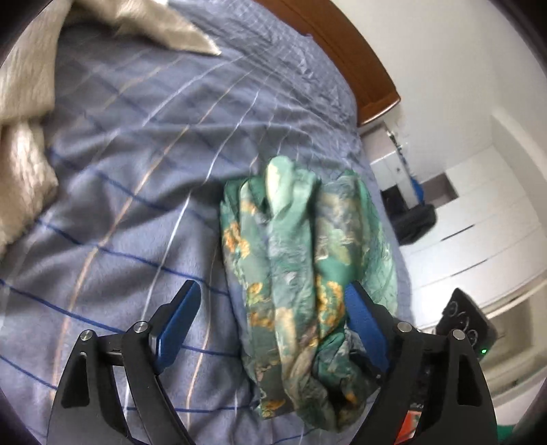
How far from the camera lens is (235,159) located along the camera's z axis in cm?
23.9

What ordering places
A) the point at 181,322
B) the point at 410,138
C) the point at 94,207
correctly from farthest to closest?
the point at 410,138, the point at 94,207, the point at 181,322

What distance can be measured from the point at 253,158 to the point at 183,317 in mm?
230

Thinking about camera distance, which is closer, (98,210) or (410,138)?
(98,210)

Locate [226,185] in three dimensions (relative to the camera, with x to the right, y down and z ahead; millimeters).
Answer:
(-47, -44, 215)

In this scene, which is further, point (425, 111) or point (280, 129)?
point (425, 111)

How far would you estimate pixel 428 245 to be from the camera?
6.811 ft

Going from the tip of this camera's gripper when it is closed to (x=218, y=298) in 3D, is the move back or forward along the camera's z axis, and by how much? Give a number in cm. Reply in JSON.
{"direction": "forward", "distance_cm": 3.5}

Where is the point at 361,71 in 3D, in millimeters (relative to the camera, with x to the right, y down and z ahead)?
(731, -1262, 1263)

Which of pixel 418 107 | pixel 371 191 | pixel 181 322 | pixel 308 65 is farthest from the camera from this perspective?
pixel 418 107

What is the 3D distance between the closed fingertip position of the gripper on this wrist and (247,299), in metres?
0.06

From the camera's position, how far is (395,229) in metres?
1.98

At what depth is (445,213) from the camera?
2.02m

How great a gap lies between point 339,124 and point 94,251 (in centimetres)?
121.1

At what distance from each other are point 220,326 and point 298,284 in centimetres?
7.4

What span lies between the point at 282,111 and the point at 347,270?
38.0cm

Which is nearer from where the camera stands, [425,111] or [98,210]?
[98,210]

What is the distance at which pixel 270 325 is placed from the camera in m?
0.17

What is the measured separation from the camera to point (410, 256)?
7.203 feet

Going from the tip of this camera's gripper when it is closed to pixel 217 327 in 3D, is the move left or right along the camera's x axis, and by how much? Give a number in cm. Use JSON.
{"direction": "left", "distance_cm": 4.4}

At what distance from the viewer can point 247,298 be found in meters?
0.18

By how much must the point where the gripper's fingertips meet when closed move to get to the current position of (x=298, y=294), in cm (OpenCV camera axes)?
(2.2, 2.2, 4.0)

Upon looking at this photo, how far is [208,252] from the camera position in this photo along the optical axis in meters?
0.17

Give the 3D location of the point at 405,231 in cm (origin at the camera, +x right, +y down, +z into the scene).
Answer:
(149.6, 4.7, 203.4)

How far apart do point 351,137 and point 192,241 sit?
1264 millimetres

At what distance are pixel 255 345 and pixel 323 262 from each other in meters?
0.10

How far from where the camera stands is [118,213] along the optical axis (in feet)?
0.40
